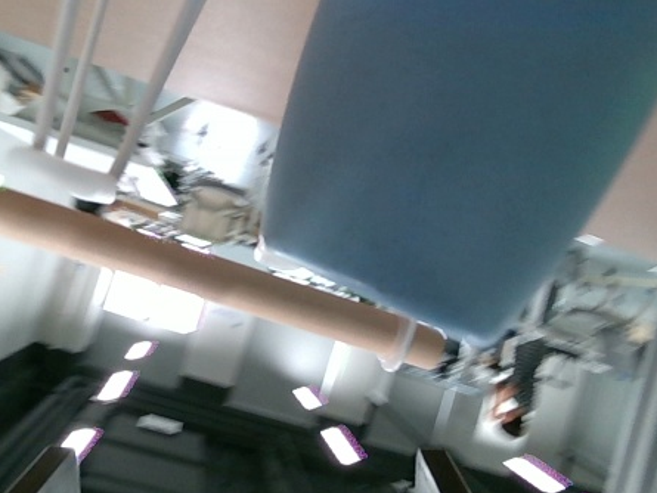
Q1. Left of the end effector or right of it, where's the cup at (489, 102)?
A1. right

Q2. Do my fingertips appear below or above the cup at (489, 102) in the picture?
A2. below

